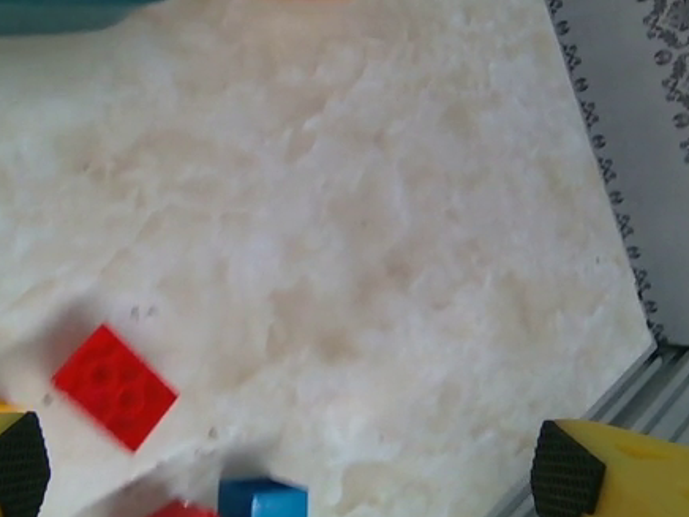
Query: Reading the picture like a line of English text, which of the blue block at [261, 511] or the red lego at [103, 377] would you reach first?
Result: The red lego
Query: Suppose this picture is shown in a mirrored, selfie-style preview. Does the blue block at [261, 511] appear on the right or left side of the red lego at [103, 377]?
Result: Left
Query: Sweeping your gaze down the frame from its upper edge, which would you notice first, the blue block at [261, 511] or the red lego at [103, 377]?
Result: The red lego
